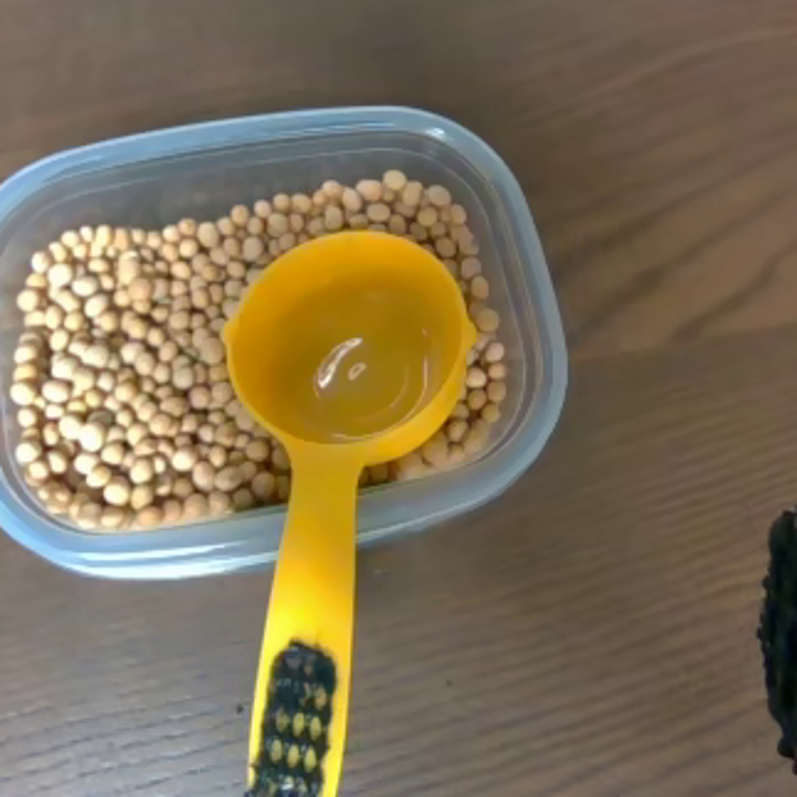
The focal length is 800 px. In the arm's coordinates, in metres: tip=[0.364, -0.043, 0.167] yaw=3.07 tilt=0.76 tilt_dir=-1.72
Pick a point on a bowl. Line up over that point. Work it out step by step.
Bowl: pixel (154, 178)
Where the gripper would land: (305, 630)
Gap right in the image ≈ -0.046 m
Gap up in the image ≈ 0.123 m
Image right, in the arm's axes = (cos(yaw), sin(yaw)) = (cos(3.07), sin(3.07)) = (-0.997, 0.072)
Image up, in the arm's axes = (-sin(yaw), cos(yaw)) = (-0.072, -0.997)
Move = gap right × image right + gap up × image up = -0.046 × (-0.997, 0.072) + 0.123 × (-0.072, -0.997) = (0.037, -0.126) m
Target = tip + move = (0.364, -0.043) + (0.037, -0.126) = (0.401, -0.169) m
Length of the move = √(0.037² + (-0.126)²) = 0.131 m
Lined up already (within 0.02 m)? 0.131 ≥ 0.02, so no
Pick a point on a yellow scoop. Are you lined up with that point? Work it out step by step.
Yellow scoop: pixel (351, 331)
Where the gripper would land: (305, 630)
Gap right in the image ≈ 0.013 m
Gap up in the image ≈ 0.083 m
Image right, in the arm's axes = (cos(yaw), sin(yaw)) = (cos(3.07), sin(3.07)) = (-0.997, 0.072)
Image up, in the arm's axes = (-sin(yaw), cos(yaw)) = (-0.072, -0.997)
Move = gap right × image right + gap up × image up = 0.013 × (-0.997, 0.072) + 0.083 × (-0.072, -0.997) = (-0.019, -0.082) m
Target = tip + move = (0.364, -0.043) + (-0.019, -0.082) = (0.345, -0.125) m
Length of the move = √((-0.019)² + (-0.082)²) = 0.084 m
Lined up (within 0.02 m)? 0.084 ≥ 0.02, so no
